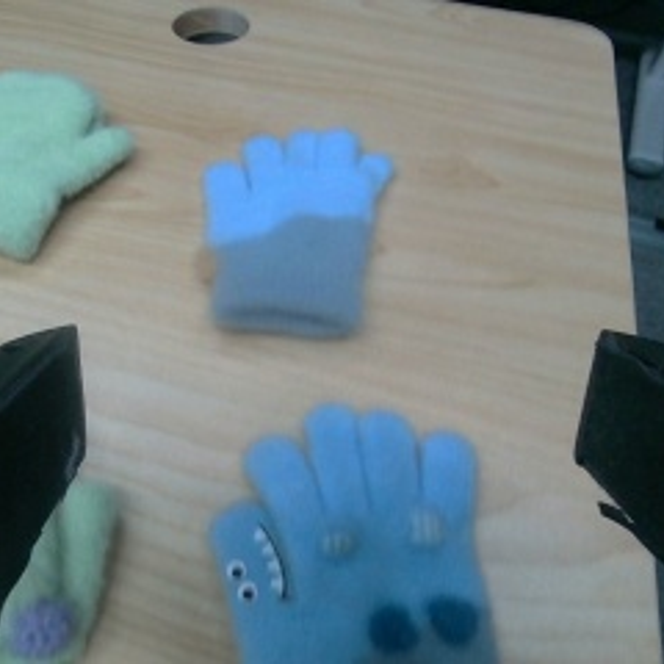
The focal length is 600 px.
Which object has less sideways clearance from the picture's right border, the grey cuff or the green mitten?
The grey cuff.

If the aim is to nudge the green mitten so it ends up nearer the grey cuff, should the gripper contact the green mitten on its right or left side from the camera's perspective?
Left.

